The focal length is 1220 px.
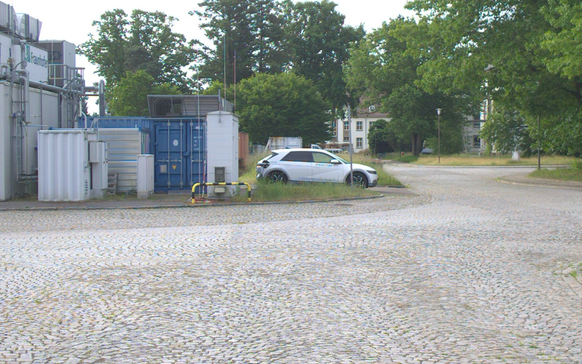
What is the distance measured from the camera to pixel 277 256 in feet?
60.8

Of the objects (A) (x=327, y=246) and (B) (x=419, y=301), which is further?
(A) (x=327, y=246)

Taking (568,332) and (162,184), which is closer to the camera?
(568,332)

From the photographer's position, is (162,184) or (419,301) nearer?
(419,301)

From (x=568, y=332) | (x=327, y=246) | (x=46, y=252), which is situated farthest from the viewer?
(x=327, y=246)

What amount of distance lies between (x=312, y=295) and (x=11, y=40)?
1001 inches

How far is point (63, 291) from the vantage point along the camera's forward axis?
13.3 m

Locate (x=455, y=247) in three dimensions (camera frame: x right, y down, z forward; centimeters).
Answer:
(280, 111, 2087)

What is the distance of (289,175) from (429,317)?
111ft

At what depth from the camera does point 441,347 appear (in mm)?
10003

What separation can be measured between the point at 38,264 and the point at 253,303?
4.55m

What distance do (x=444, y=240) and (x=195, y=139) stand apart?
65.3ft

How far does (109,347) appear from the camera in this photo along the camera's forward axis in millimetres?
9744

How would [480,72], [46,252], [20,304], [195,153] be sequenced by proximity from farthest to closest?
[480,72], [195,153], [46,252], [20,304]

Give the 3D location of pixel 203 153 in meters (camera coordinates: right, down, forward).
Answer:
(-2.97, -0.97, 41.37)

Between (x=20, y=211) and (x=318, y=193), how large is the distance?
402 inches

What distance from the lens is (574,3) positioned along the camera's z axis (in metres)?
49.8

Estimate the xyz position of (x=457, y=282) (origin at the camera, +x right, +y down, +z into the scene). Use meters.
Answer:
(2.12, 1.27, 15.56)

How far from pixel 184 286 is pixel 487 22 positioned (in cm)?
4666

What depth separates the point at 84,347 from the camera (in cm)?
978

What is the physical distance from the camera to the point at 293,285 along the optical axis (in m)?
14.5

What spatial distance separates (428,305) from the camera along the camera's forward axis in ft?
42.7

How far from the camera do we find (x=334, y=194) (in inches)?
1546
